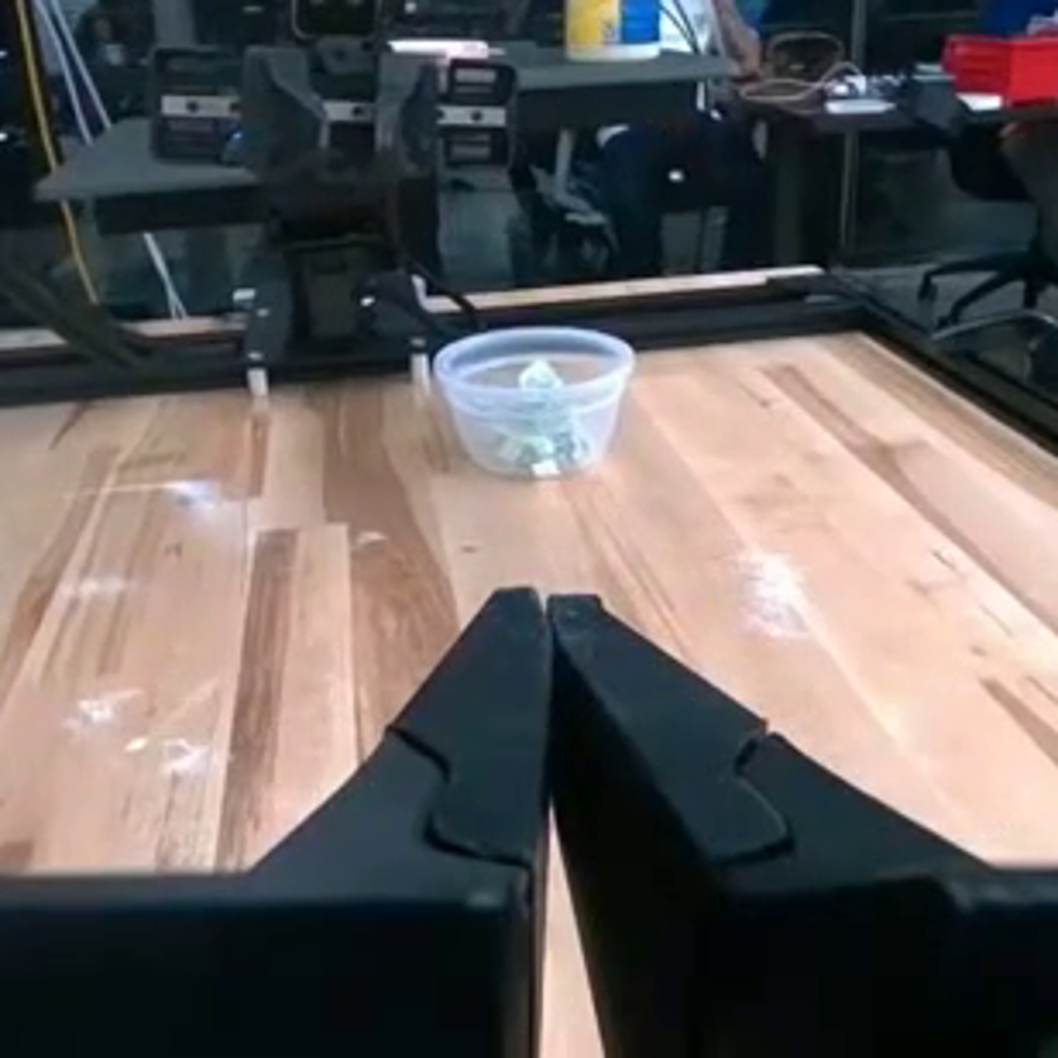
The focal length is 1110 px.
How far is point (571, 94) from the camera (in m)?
1.15
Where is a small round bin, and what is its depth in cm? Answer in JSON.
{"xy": [537, 434], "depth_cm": 56.3}
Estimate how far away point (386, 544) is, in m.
0.52
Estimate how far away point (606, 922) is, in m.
0.08
